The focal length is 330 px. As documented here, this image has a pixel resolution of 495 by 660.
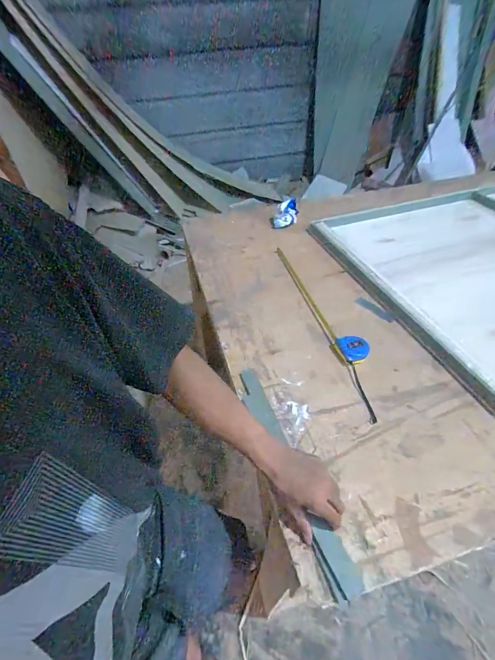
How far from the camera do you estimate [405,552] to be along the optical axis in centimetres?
46.9

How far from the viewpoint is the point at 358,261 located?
3.350 ft

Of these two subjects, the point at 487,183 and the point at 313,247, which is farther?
the point at 487,183

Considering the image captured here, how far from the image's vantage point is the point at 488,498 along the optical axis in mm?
530

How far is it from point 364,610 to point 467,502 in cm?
84.1

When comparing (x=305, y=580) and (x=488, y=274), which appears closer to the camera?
(x=305, y=580)

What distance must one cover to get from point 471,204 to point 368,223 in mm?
409

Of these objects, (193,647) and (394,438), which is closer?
(394,438)

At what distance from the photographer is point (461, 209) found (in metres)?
1.216

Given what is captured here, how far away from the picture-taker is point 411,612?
105.1 centimetres

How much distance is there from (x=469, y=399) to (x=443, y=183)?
3.562 ft

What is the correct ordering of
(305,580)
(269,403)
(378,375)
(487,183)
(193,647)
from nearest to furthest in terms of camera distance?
(305,580) < (269,403) < (378,375) < (193,647) < (487,183)

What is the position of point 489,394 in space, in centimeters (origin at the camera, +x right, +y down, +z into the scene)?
(46.8, 12.5, 63.8)

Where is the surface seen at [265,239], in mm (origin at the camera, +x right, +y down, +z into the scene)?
(64, -315, 1151)

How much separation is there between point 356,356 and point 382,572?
1.303ft

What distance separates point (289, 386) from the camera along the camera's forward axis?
69.0cm

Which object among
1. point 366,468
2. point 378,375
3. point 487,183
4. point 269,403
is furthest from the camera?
point 487,183

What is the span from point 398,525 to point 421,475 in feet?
0.332

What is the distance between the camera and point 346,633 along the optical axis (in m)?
0.998

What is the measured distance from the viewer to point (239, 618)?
3.318 feet

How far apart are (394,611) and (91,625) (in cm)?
123.2

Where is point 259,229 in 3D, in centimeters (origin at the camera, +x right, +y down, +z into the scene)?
(4.7, -36.8, 121.6)

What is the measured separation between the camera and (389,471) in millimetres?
563
